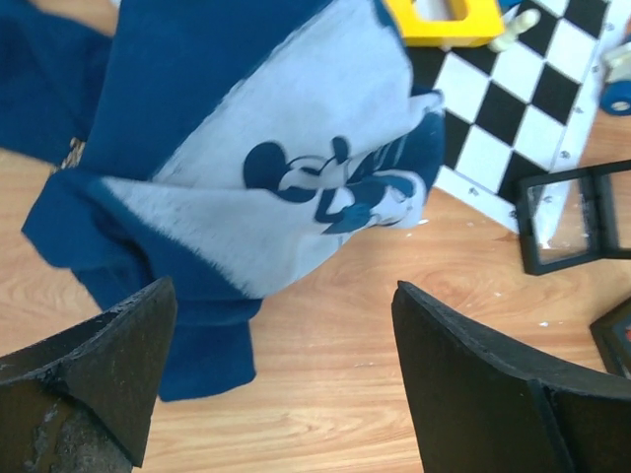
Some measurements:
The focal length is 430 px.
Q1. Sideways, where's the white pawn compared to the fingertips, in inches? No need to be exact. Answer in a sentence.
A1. In the left-right direction, the white pawn is displaced from the claw by 6 inches right.

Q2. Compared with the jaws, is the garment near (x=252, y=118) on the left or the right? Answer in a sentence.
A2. Compared with the jaws, the garment near (x=252, y=118) is off to the left.

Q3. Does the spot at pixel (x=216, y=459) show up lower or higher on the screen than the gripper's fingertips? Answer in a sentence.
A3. The spot at pixel (x=216, y=459) is lower in the photo.

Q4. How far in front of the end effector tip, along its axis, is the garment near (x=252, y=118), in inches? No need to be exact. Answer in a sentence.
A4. Looking down the gripper's axis, the fingertips are behind the garment near (x=252, y=118) by 3 inches.

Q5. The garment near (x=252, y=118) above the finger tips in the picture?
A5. Yes.

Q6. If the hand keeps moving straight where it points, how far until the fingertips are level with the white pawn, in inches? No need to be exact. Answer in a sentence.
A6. The axial distance from the jaws to the white pawn is 8 inches.

